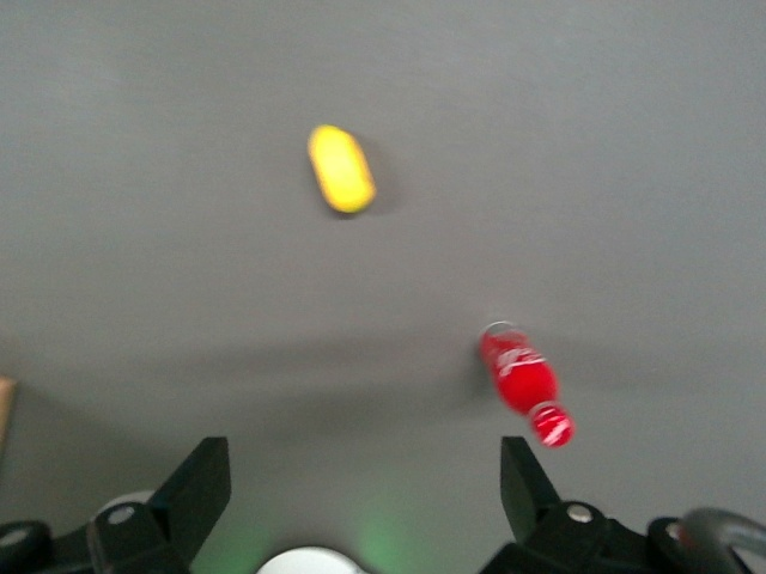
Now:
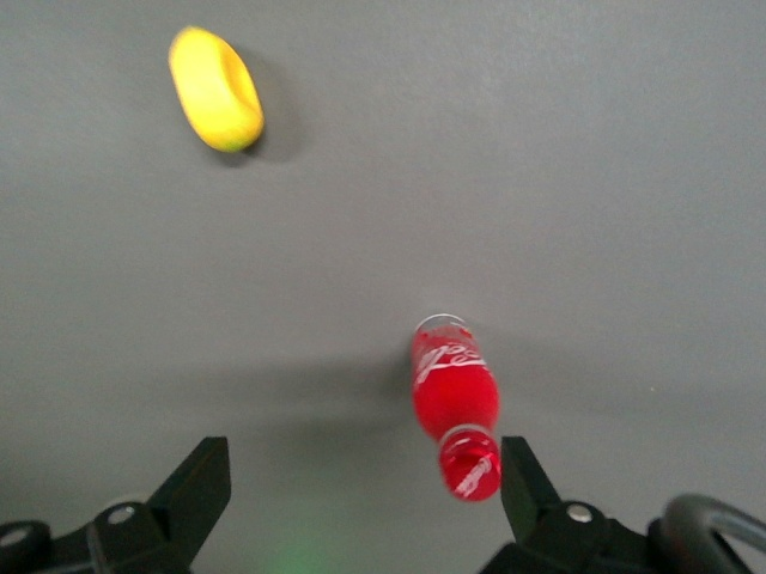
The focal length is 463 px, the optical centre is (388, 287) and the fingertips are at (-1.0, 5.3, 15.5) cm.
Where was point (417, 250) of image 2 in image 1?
[483, 276]
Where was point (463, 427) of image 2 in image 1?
[544, 404]
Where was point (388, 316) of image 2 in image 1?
[461, 323]
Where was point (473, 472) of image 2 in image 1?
[554, 430]
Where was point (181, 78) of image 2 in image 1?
[325, 167]
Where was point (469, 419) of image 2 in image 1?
[544, 399]
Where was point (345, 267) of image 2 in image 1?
[429, 289]
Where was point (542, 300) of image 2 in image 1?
[574, 309]
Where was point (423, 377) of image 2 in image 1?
[506, 371]
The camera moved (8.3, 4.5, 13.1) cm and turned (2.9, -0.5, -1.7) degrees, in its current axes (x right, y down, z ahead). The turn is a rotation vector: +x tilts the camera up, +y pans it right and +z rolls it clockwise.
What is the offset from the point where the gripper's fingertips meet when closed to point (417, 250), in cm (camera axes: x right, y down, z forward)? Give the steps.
Match in image 1: (483, 276)
Lens distortion: small
With the camera's turn undone = (483, 276) rotated by (-2.9, 0.5, 1.7) degrees = (487, 302)
Disparity in x = 487 - 417 = 70 px
Pixels from centre = 487 - 388 = 99 px
Depth = (focal length * move right - pixels from centre * move ahead) / disparity = (463 * 8.3 - 99 * 13.1) / 70 = (3842.9 - 1296.9) / 70 = 2546 / 70 = 36.4 cm
Right of the camera = (x - centre x) * depth / focal length = (417 - 388) * 36.4 / 463 = 2.3 cm
Down from the camera = (y - centre y) * depth / focal length = (250 - 287) * 36.4 / 463 = -2.9 cm
Offset = (right, down, depth) - fingertips = (2.3, -2.9, 36.4) - (-1.0, 5.3, 15.5) = (3.3, -8.2, 20.9) cm
Would the fingertips close on that exact spot? no
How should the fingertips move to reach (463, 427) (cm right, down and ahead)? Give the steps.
Match in image 1: (544, 404)
Lens distortion: small
With the camera's turn undone = (544, 404) rotated by (-2.9, 0.5, 1.7) degrees = (547, 434)
Disparity in x = 547 - 463 = 84 px
Pixels from centre = 547 - 388 = 159 px
Depth = (focal length * move right - pixels from centre * move ahead) / disparity = (463 * 8.3 - 159 * 13.1) / 84 = (3842.9 - 2082.9) / 84 = 1760 / 84 = 21.0 cm
Right of the camera = (x - centre x) * depth / focal length = (463 - 388) * 21.0 / 463 = 3.4 cm
Down from the camera = (y - centre y) * depth / focal length = (427 - 287) * 21.0 / 463 = 6.3 cm
Offset = (right, down, depth) - fingertips = (3.4, 6.3, 21.0) - (-1.0, 5.3, 15.5) = (4.4, 1.0, 5.5) cm
Would the fingertips close on that exact spot? no
